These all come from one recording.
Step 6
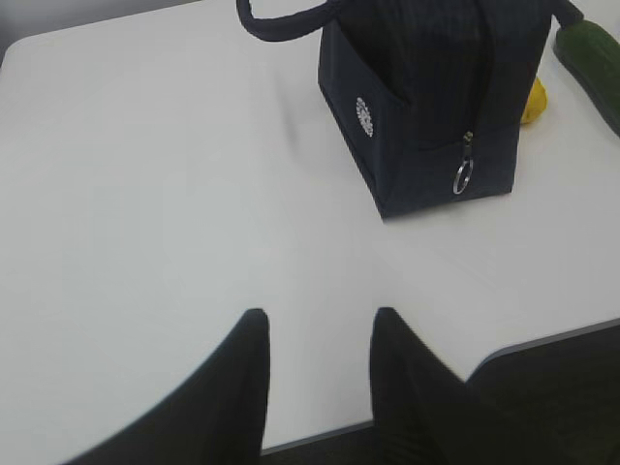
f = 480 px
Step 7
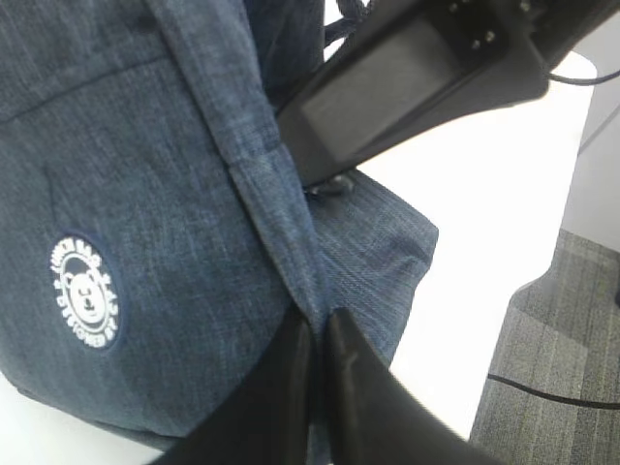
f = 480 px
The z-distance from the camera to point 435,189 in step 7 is 0.426m.
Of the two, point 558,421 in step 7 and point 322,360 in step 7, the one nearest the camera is point 322,360 in step 7.
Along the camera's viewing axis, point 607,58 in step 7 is 0.914m out.
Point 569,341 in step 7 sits 1.233m from the camera.
